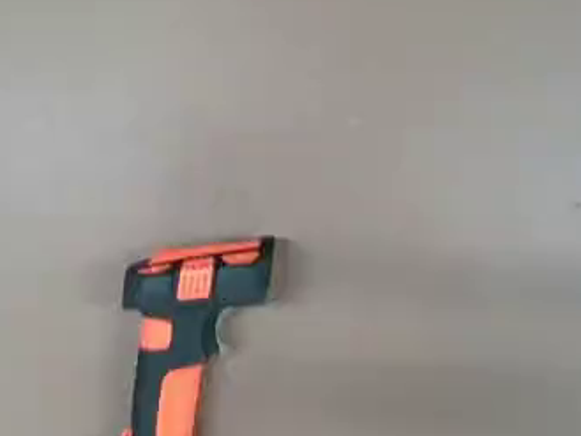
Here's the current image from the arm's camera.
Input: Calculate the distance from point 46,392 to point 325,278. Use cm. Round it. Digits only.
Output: 22
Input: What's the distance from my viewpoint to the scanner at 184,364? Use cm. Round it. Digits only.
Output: 45
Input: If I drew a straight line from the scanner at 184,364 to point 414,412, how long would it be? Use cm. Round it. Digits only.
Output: 18
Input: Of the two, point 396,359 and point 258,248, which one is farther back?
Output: point 396,359
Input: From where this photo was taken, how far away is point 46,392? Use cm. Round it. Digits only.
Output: 49
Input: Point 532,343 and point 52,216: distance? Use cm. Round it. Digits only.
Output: 36
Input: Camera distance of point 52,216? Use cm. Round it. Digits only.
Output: 49
